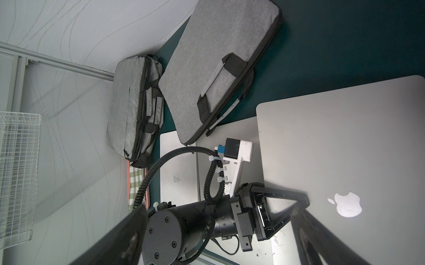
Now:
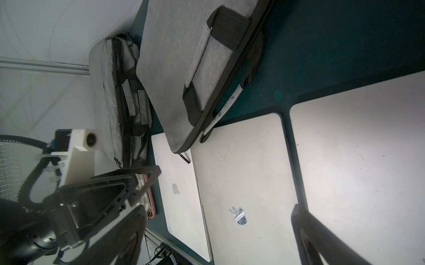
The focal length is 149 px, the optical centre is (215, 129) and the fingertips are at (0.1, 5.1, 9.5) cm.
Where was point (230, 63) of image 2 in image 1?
[233, 84]
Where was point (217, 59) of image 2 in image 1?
[225, 81]
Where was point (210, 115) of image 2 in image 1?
[215, 116]
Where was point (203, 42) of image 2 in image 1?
[218, 70]
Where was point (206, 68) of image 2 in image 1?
[217, 86]
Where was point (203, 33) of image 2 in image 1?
[219, 65]
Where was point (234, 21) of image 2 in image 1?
[238, 62]
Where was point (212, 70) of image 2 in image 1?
[221, 87]
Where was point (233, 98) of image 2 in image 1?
[232, 106]
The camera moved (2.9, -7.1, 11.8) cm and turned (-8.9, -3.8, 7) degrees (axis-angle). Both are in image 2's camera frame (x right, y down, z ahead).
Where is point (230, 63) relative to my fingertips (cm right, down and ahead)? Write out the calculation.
In image 1: (233, 84)
Lens distortion: small
With the camera's turn undone = (233, 84) rotated by (8.9, 3.8, -7) degrees = (237, 54)
Disparity in y = 54 - 63 = -9 px, too small to triangulate
Depth by eye ≈ 21.6 cm
Right of the camera ≈ 2.2 cm
Down from the camera ≈ -9.0 cm
Offset = (right, down, depth) - fingertips = (2.2, -9.0, 21.6) - (0.1, 5.1, 9.5) = (2.1, -14.1, 12.1) cm
Is that point where the fingertips would close? no
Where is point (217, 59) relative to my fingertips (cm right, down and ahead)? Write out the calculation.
In image 1: (225, 81)
Lens distortion: small, but non-square pixels can throw off triangulation
Depth by eye ≈ 22.4 cm
Right of the camera ≈ 0.2 cm
Down from the camera ≈ -9.8 cm
Offset = (right, down, depth) - fingertips = (0.2, -9.8, 22.4) - (0.1, 5.1, 9.5) = (0.1, -14.9, 12.9) cm
Is that point where the fingertips would close? no
